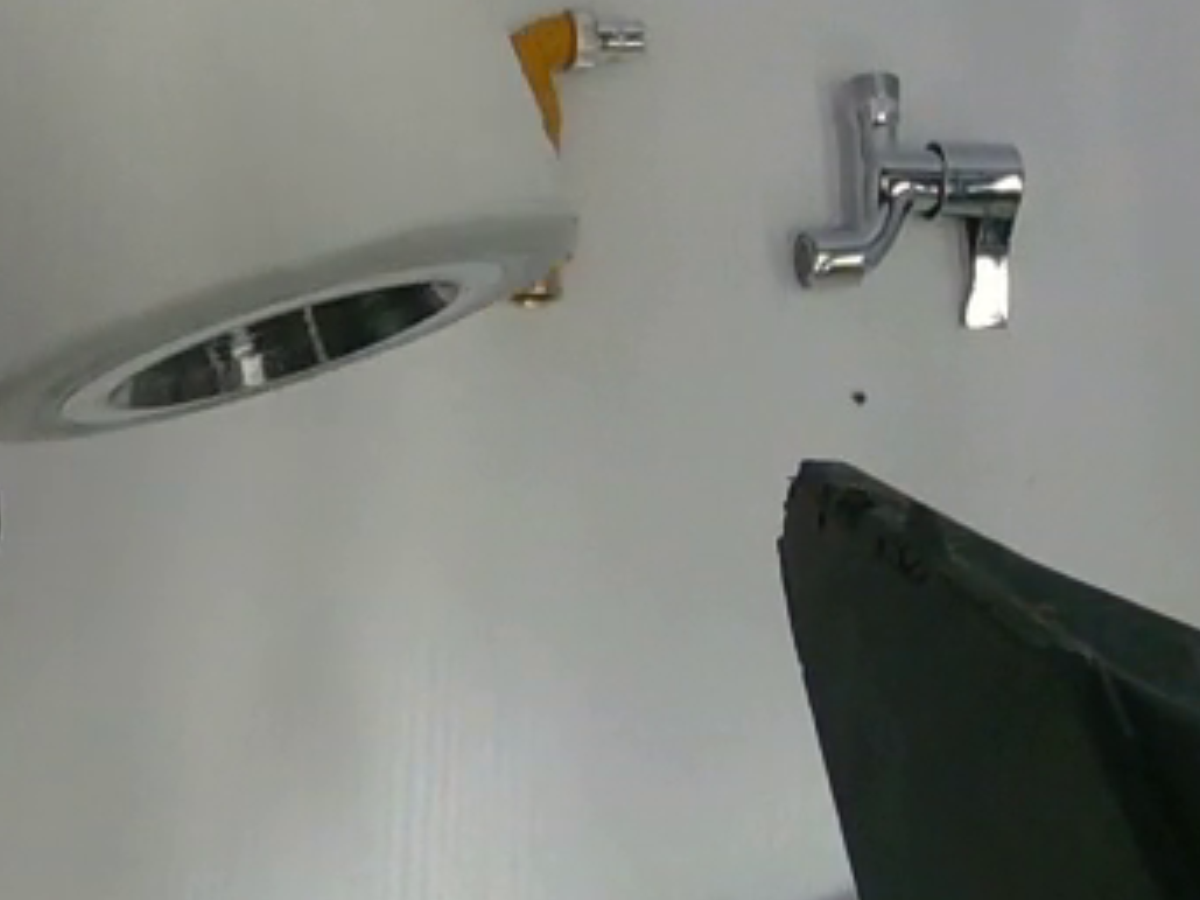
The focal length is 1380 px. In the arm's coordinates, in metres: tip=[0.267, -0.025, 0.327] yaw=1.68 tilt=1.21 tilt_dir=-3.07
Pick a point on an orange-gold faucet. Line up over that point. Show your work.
Orange-gold faucet: at (568, 47)
Where the gripper would land: (299, 695)
Offset right in the image ≈ 0.089 m
Offset up in the image ≈ 0.221 m
Image right, in the arm's axes = (cos(yaw), sin(yaw)) = (cos(1.68), sin(1.68)) = (-0.109, 0.994)
Image up, in the arm's axes = (-sin(yaw), cos(yaw)) = (-0.994, -0.109)
Move = offset right * image right + offset up * image up = 0.089 * (-0.109, 0.994) + 0.221 * (-0.994, -0.109) = (-0.229, 0.064) m
New position = tip + move = (0.267, -0.025) + (-0.229, 0.064) = (0.038, 0.039) m
Length of the move = sqrt((-0.229)^2 + 0.064^2) = 0.238 m
Lined up already (within 0.02 m)? 0.238 >= 0.02, so no
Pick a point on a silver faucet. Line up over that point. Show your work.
Silver faucet: at (907, 194)
Where the gripper would land: (299, 695)
Offset right in the image ≈ 0.208 m
Offset up in the image ≈ 0.169 m
Image right, in the arm's axes = (cos(yaw), sin(yaw)) = (cos(1.68), sin(1.68)) = (-0.109, 0.994)
Image up, in the arm's axes = (-sin(yaw), cos(yaw)) = (-0.994, -0.109)
Move = offset right * image right + offset up * image up = 0.208 * (-0.109, 0.994) + 0.169 * (-0.994, -0.109) = (-0.191, 0.188) m
New position = tip + move = (0.267, -0.025) + (-0.191, 0.188) = (0.076, 0.163) m
Length of the move = sqrt((-0.191)^2 + 0.188^2) = 0.268 m
Lined up already (within 0.02 m)? 0.268 >= 0.02, so no
